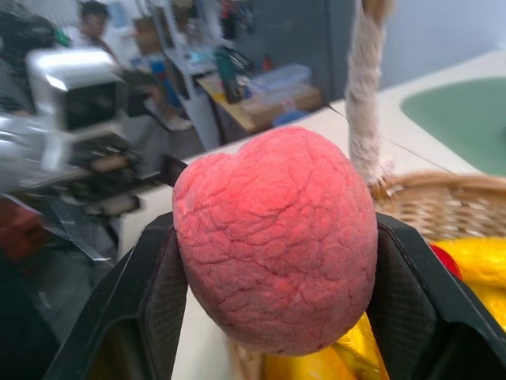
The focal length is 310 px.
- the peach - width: 4.9 cm.
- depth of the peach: 6.5 cm.
